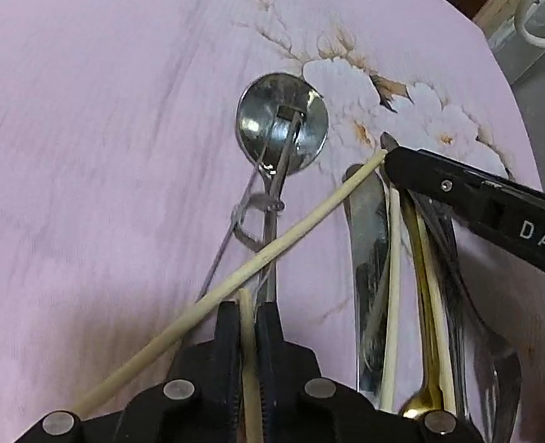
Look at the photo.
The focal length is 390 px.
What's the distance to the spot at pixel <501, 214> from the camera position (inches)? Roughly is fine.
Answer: 5 in
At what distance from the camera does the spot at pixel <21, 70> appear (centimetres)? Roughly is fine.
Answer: 14 cm
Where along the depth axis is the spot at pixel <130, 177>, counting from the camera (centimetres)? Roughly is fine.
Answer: 14 cm
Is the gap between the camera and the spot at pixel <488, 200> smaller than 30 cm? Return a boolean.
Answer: true
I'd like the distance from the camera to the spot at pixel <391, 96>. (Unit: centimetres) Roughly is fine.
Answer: 23 cm
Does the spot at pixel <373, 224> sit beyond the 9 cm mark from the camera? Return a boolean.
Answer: true
